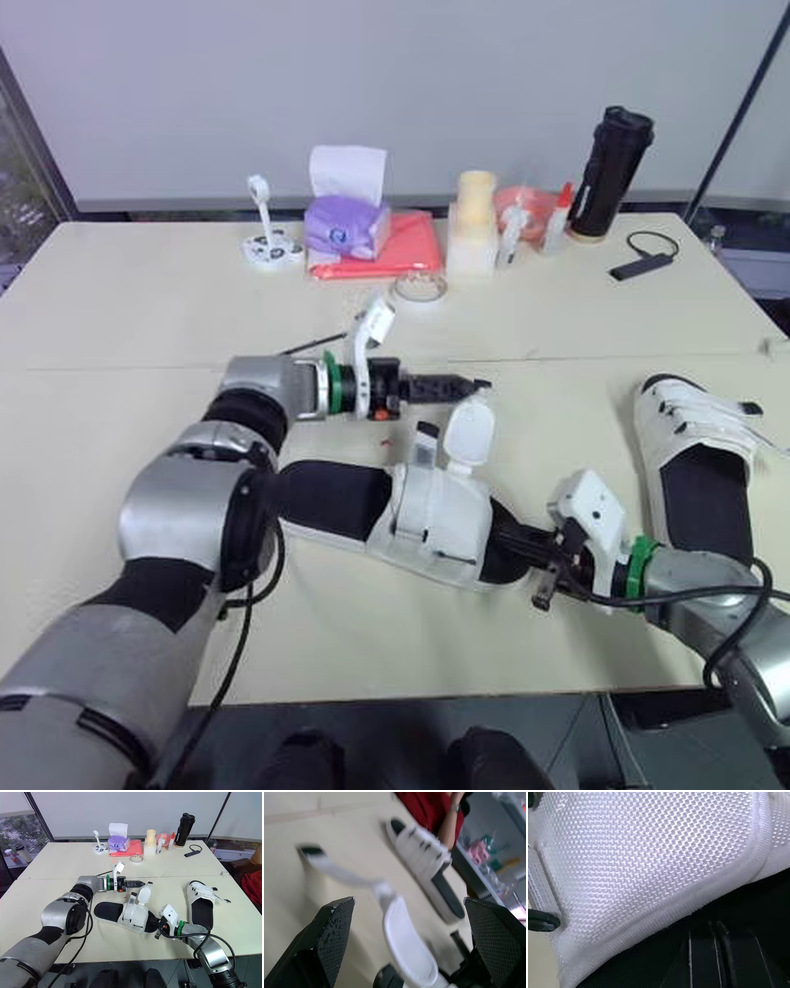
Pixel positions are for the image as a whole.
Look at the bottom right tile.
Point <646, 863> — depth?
9.5 cm
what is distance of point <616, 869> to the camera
9.7 cm
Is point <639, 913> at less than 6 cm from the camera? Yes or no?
no
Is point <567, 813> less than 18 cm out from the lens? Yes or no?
yes
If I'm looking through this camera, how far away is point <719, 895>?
9.1 cm
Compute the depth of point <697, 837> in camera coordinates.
9.2 cm
